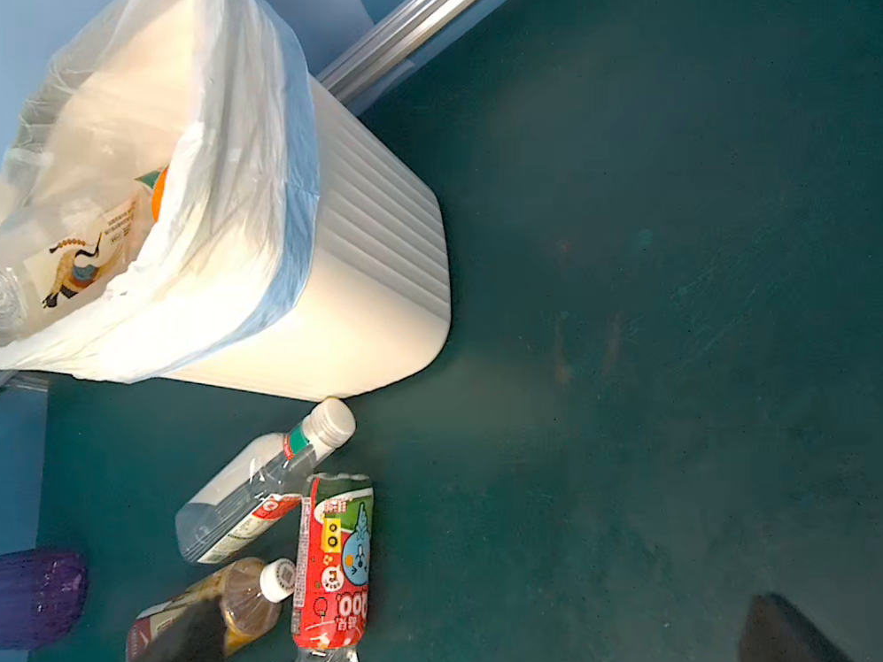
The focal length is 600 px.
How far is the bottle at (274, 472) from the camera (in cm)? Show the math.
Actual size ≈ 21.7 cm
Edges: (183, 557), (347, 406)
Apparent size = √((347 − 183)² + (557 − 406)²) = 223 px
Distance = focal length × actual size ÷ apparent size = 600 × 21.7 ÷ 223 = 58.4 cm
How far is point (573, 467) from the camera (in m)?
0.46
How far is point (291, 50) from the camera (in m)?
0.41
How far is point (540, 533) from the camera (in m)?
0.46
